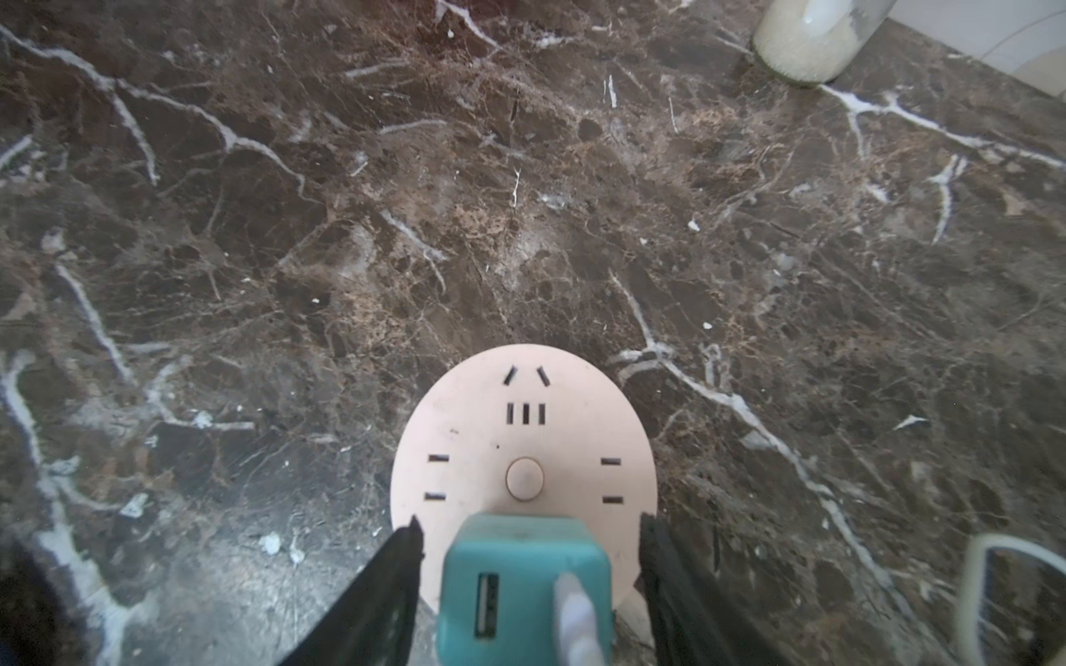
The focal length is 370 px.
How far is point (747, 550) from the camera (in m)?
0.161
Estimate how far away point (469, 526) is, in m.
0.107
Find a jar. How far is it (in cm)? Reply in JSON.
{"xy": [808, 38], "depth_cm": 23.0}
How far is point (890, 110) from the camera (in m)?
0.245
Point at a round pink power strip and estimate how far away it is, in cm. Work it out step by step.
Location: (523, 438)
Endpoints: (391, 480), (655, 473)
Apparent span = √((655 − 391)² + (480 − 473)²) = 264 px
Actual span ≈ 10.0 cm
Distance from the camera = focal length × actual span ÷ apparent span = 370 × 10.0 ÷ 264 = 14.0 cm
